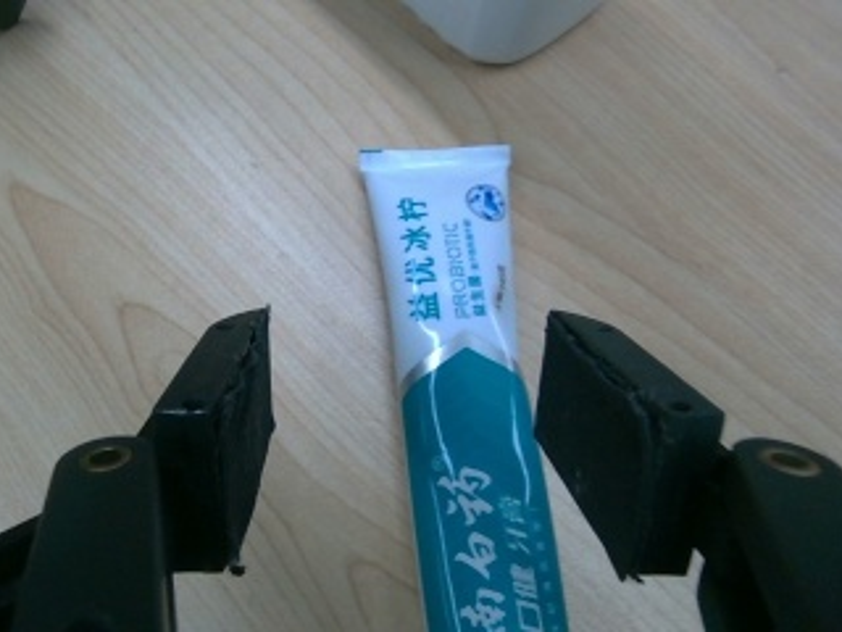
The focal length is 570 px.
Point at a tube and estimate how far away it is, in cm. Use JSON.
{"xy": [438, 190], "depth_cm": 16.8}
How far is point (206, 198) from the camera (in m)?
0.18
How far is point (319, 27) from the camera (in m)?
0.20
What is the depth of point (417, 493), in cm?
13.8
